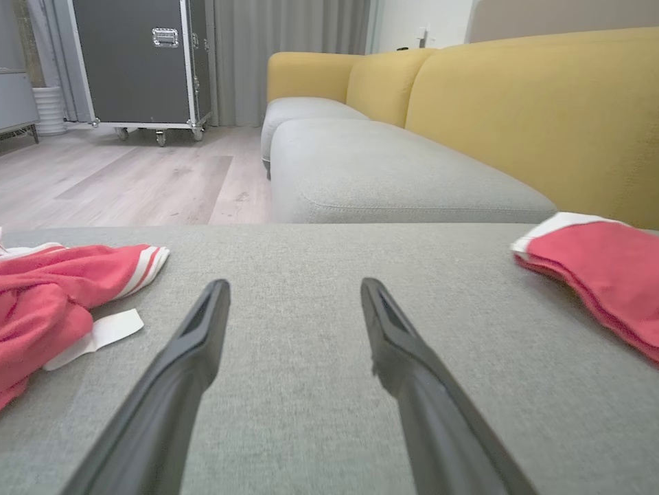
Note to self: check how much farther pixel (228, 110) is from the camera than the yellow backrest near (574, 116). 8.8 ft
Has the dark wheeled case near (141, 62) got more than 3.4 ft of space between it and the camera? (Y/N) Y
Report the point-to-point distance between the yellow backrest near (574, 116) and the dark wheeled case near (141, 62). 8.1 ft
Between the wood floor near (115, 178) and pixel (83, 151), which is nearer the lens? the wood floor near (115, 178)
